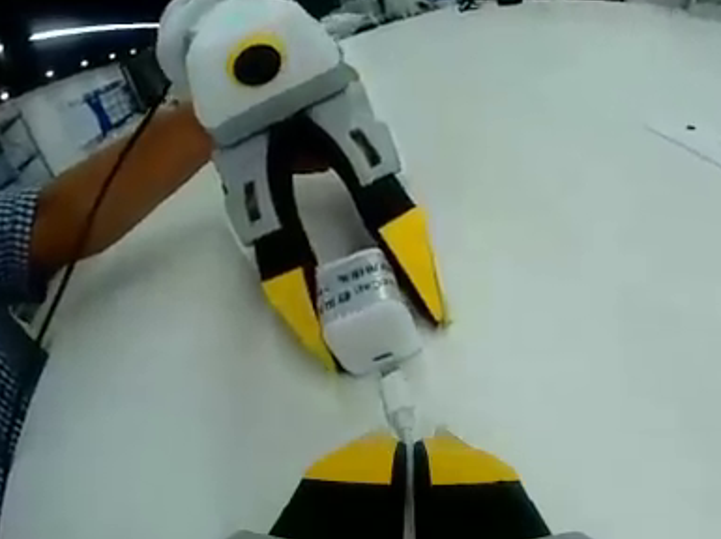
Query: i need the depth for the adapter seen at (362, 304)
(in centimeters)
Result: About 14.2 cm from the camera.
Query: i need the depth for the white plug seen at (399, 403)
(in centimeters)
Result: About 13.6 cm from the camera.
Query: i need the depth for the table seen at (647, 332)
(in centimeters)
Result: About 13.1 cm from the camera.
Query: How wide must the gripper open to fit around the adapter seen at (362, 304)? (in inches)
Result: Roughly 1.3 in.
